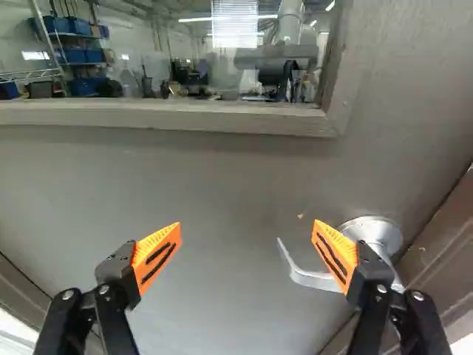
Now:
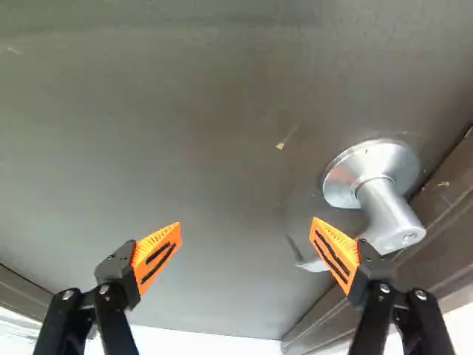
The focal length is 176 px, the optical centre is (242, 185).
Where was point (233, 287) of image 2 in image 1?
[250, 319]
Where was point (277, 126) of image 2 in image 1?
[301, 204]
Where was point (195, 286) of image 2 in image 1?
[215, 315]
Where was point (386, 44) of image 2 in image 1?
[372, 168]
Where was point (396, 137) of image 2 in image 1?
[386, 216]
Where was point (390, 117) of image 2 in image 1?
[378, 205]
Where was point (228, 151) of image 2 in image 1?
[265, 216]
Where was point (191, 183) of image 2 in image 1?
[234, 233]
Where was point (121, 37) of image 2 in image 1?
[212, 153]
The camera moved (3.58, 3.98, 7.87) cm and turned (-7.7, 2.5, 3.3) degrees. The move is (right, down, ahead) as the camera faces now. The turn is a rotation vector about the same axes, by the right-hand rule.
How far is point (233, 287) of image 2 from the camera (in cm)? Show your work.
Same point in image 1: (250, 319)
Lens distortion: small
Without the rotation = (250, 319) rotated by (7.7, -2.5, -3.3) degrees = (248, 284)
Parallax in x = 248 - 233 = 15 px
Pixels from centre = 248 - 242 = 6 px
Depth = (focal length * move right - pixels from centre * move ahead) / parallax = (176 * 3.58 - 6 * 7.87) / 15 = (630.08 - 47.22) / 15 = 582.86 / 15 = 38.9 cm
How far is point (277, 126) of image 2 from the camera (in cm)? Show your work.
Same point in image 1: (301, 204)
Lens distortion: small
Without the rotation = (301, 204) rotated by (7.7, -2.5, -3.3) degrees = (293, 177)
Parallax in y = 177 - 126 = 51 px
Pixels from centre = 177 - 185 = -8 px
Depth = (focal length * move down - pixels from centre * move ahead) / parallax = (176 * 3.98 - (-8) * 7.87) / 51 = (700.48 - (-62.96)) / 51 = 763.44 / 51 = 15.0 cm
